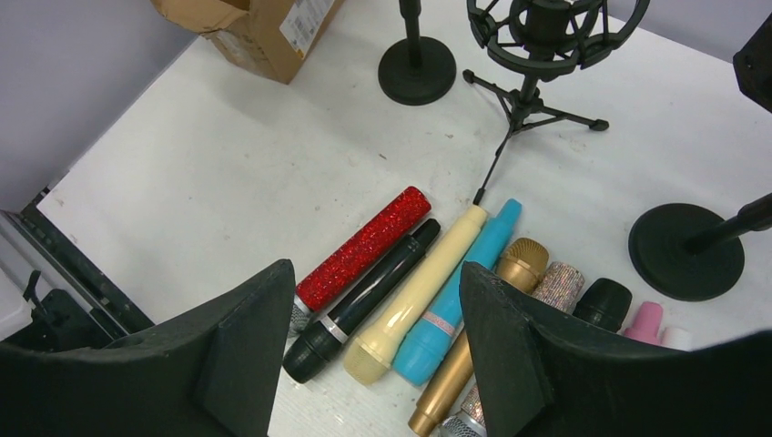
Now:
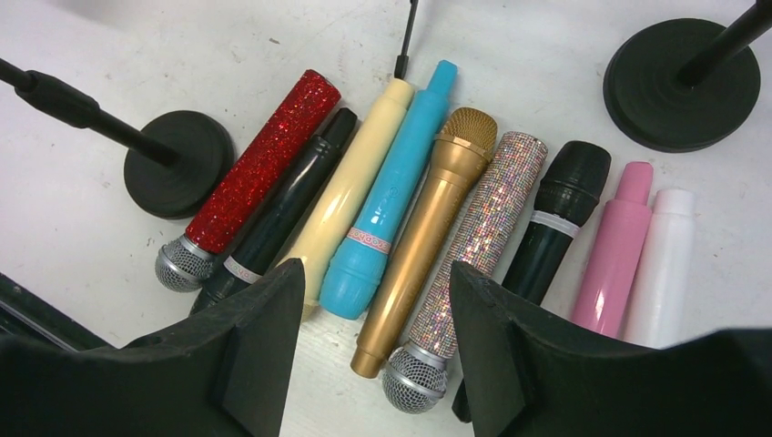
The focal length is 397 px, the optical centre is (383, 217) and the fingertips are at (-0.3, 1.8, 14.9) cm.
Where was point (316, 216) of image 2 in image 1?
[400, 297]
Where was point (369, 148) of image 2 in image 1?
[449, 254]
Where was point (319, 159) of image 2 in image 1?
[409, 254]
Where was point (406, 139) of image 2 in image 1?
[478, 252]
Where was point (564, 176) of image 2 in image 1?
[597, 303]
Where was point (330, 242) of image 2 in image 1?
[409, 319]
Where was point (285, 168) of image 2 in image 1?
[379, 256]
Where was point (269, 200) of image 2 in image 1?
[363, 278]
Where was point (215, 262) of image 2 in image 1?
[311, 318]
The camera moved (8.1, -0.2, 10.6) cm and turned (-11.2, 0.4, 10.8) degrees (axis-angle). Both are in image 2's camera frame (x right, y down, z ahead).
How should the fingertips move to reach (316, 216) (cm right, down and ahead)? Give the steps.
Match in image 1: (400, 297)
Lens distortion: small
Corrected for the turn = (400, 297) rotated by (11.2, -0.4, -10.8) degrees = (404, 215)
Disparity in x = 404 − 316 = 88 px
Pixels from centre = 404 − 383 = 21 px
Depth = (focal length × move right − pixels from centre × move ahead) ÷ disparity = (397 × 8.1 − 21 × 10.6) ÷ 88 = (3215.7 − 222.6) ÷ 88 = 2993.1 ÷ 88 = 34.0 cm
Right of the camera = (x − centre x) × depth ÷ focal length = (316 − 383) × 34.0 ÷ 397 = -5.7 cm
Down from the camera = (y − centre y) × depth ÷ focal length = (216 − 217) × 34.0 ÷ 397 = -0.1 cm
Offset = (right, down, depth) − fingertips = (-5.7, -0.1, 34.0) − (-0.3, 1.8, 14.9) = (-5.4, -1.9, 19.1) cm
Would closing now pinch that exact spot? no
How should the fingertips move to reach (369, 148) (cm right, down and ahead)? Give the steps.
Match in image 1: (449, 254)
Lens distortion: small
Corrected for the turn = (449, 254) rotated by (11.2, -0.4, -10.8) degrees = (445, 164)
Disparity in x = 445 − 369 = 76 px
Pixels from centre = 445 − 383 = 62 px
Depth = (focal length × move right − pixels from centre × move ahead) ÷ disparity = (397 × 8.1 − 62 × 10.6) ÷ 76 = (3215.7 − 657.2) ÷ 76 = 2558.5 ÷ 76 = 33.7 cm
Right of the camera = (x − centre x) × depth ÷ focal length = (369 − 383) × 33.7 ÷ 397 = -1.2 cm
Down from the camera = (y − centre y) × depth ÷ focal length = (148 − 217) × 33.7 ÷ 397 = -5.9 cm
Offset = (right, down, depth) − fingertips = (-1.2, -5.9, 33.7) − (-0.3, 1.8, 14.9) = (-0.9, -7.7, 18.8) cm
Would closing now pinch that exact spot? no
